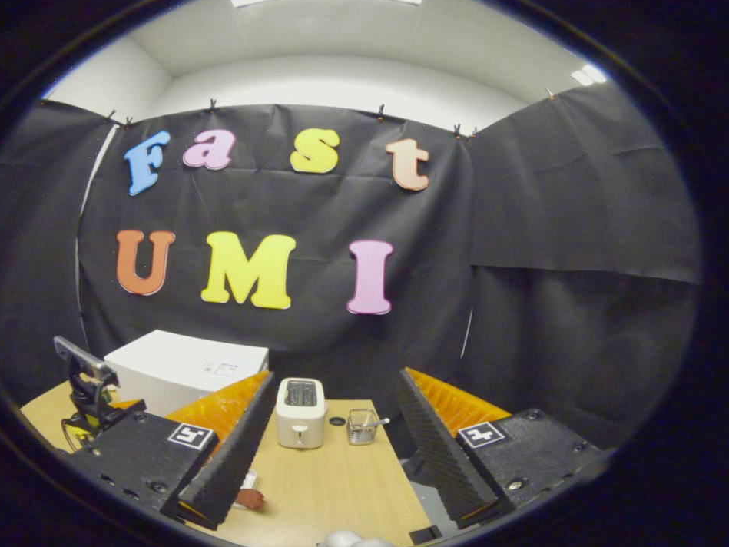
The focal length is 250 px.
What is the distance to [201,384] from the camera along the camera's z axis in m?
0.399

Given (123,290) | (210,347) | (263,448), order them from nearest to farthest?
(263,448) → (210,347) → (123,290)

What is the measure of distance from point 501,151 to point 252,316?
4.243 ft

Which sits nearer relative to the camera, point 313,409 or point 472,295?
point 313,409

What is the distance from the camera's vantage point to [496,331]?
2.815ft

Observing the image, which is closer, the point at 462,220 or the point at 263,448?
the point at 263,448

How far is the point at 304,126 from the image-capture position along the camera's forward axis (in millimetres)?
907

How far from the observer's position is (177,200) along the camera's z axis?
77.1cm

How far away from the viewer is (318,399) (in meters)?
0.576

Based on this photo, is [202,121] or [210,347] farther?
[202,121]

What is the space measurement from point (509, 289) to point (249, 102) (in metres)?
1.512

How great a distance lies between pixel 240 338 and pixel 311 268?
42.7cm

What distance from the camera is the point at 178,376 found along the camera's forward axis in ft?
1.294

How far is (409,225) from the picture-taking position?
0.977 metres

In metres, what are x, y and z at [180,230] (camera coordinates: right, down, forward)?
(-0.732, -0.208, 0.778)

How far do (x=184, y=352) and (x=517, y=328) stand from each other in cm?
109.0

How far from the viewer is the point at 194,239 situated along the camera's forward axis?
802mm

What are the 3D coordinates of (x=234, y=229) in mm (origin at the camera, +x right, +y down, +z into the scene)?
(-498, -200, 850)

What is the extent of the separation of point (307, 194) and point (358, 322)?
0.609 meters

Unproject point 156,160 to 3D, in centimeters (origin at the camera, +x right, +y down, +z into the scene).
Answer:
(-92.4, -61.3, 71.0)

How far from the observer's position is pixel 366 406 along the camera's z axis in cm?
79.4

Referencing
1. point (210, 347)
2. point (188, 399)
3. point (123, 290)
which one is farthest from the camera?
point (123, 290)

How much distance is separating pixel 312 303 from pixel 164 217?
75.9cm
